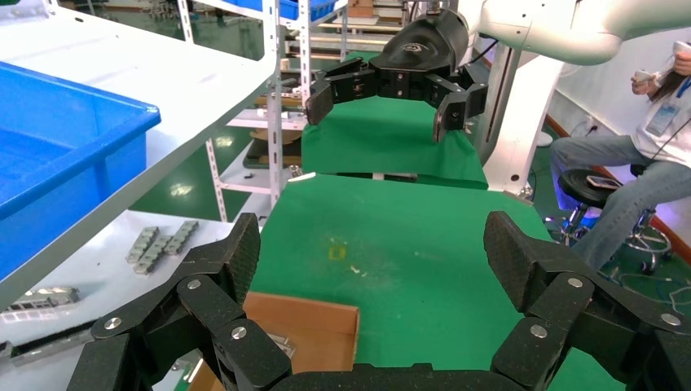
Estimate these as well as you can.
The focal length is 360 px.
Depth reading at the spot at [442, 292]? The spot at [442, 292] sits about 602 mm away.
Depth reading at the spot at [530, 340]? The spot at [530, 340] sits about 82 mm away.
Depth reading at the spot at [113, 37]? The spot at [113, 37] sits about 657 mm away.
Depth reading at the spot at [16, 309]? The spot at [16, 309] sits about 657 mm away.
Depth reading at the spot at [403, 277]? The spot at [403, 277] sits about 625 mm away.
